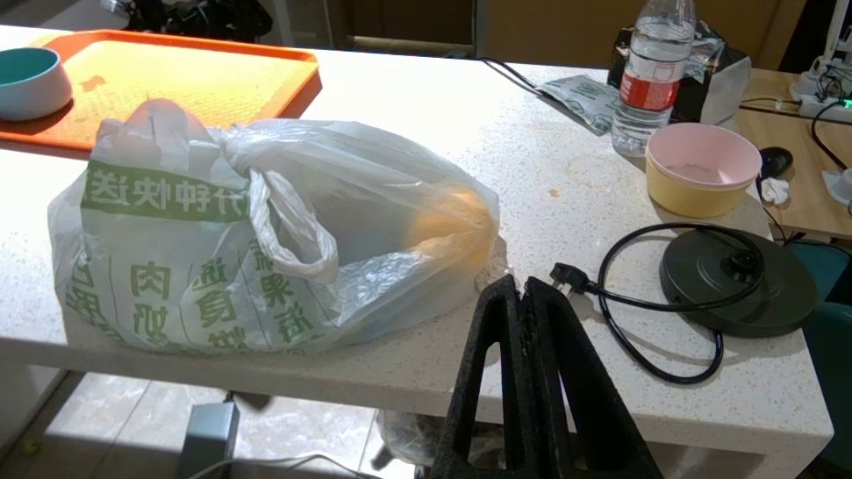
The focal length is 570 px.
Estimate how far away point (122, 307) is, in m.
0.397
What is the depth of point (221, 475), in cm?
123.3
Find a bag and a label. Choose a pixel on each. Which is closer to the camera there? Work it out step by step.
Bag: at (278, 235), depth ≈ 38.4 cm
Label: at (648, 88), depth ≈ 64.5 cm
Comparison: 38.4 < 64.5
Answer: bag
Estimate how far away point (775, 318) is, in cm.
49.3
